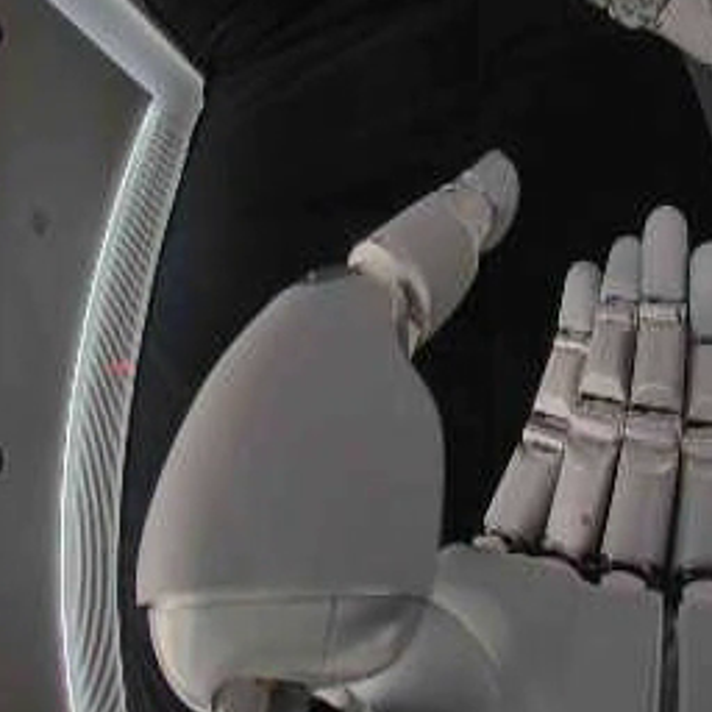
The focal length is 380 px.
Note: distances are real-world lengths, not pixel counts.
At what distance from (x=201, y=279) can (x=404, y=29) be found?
894 mm

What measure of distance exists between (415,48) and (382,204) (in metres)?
0.425

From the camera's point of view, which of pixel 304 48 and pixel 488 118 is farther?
pixel 304 48

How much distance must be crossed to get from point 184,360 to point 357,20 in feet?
3.475

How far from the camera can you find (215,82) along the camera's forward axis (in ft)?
5.666

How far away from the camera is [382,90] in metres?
0.959

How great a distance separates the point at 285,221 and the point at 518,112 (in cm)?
65.1

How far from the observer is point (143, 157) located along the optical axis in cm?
146.3

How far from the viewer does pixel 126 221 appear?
1395mm

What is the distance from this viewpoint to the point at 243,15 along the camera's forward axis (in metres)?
1.458

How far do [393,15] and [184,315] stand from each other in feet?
3.364

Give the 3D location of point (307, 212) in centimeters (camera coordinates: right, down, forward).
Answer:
(-13.7, -30.1, 100.0)

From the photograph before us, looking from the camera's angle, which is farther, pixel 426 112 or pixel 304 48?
pixel 304 48

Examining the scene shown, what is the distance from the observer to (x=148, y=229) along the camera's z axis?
4.810 feet

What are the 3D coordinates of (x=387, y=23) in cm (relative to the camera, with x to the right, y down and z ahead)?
(5.5, -83.7, 103.4)

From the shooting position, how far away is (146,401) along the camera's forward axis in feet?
4.234

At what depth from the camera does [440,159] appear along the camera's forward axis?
784 mm

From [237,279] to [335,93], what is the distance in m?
0.534

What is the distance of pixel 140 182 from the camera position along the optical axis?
4.768 feet

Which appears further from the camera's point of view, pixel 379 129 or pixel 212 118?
pixel 212 118

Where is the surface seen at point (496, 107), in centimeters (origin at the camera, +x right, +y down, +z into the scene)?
(29.0, -44.4, 72.8)
